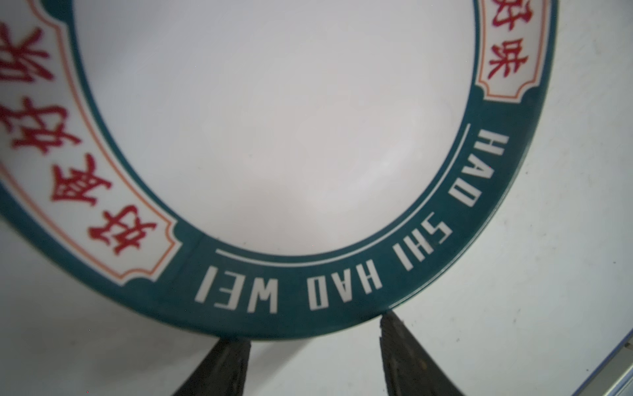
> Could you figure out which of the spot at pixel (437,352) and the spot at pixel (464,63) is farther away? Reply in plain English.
Checking the spot at pixel (437,352) against the spot at pixel (464,63), the farther from the camera turns out to be the spot at pixel (437,352).
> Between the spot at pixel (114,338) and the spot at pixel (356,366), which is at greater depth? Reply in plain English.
Ranking the spot at pixel (114,338) and the spot at pixel (356,366) by depth, the farther comes out as the spot at pixel (356,366).
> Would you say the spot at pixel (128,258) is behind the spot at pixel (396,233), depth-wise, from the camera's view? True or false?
False.
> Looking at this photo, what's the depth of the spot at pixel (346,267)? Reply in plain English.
Looking through the camera, the spot at pixel (346,267) is about 9.1 cm away.
